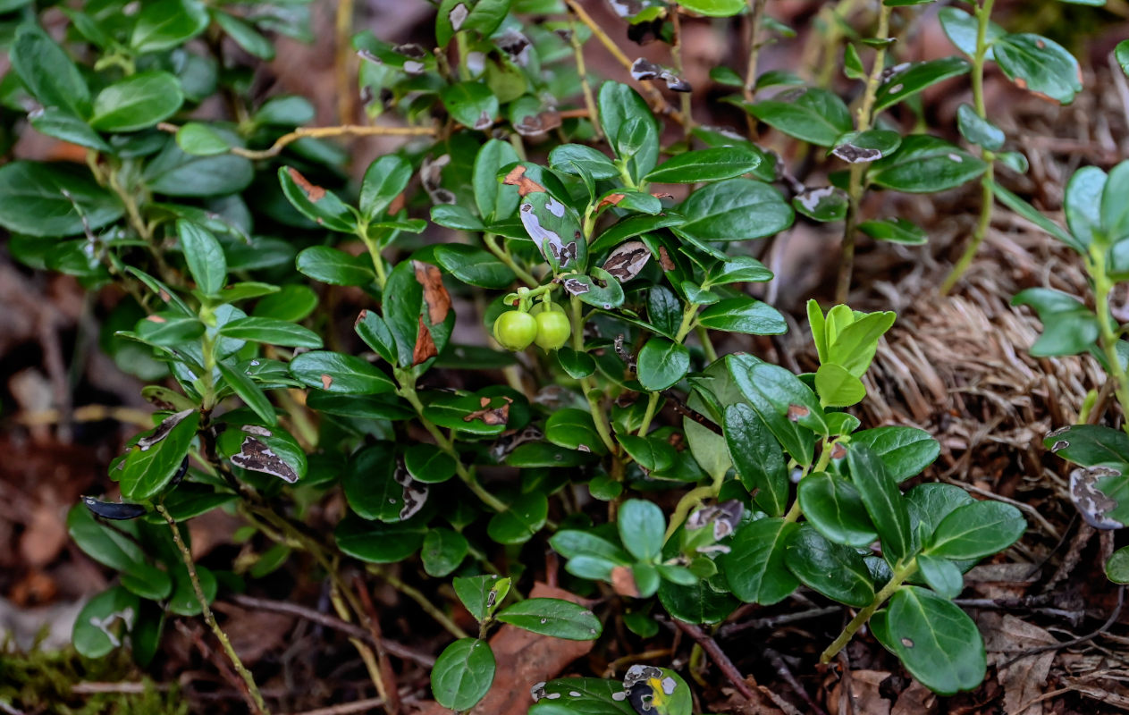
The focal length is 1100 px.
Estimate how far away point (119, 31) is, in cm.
24.9
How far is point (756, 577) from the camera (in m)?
0.168
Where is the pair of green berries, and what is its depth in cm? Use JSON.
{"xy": [533, 328], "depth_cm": 17.2}
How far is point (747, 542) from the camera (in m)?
0.171
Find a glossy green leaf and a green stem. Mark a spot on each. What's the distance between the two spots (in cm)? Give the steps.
Glossy green leaf: at (926, 166), depth ≈ 21.0 cm
Green stem: at (210, 617), depth ≈ 19.8 cm
Difference across the image ≈ 15.7 cm
Depth difference = 21.0 − 19.8 = 1.2 cm
Distance = √(difference across the image² + depth difference²) = √(15.7² + 1.2²) = 15.7 cm
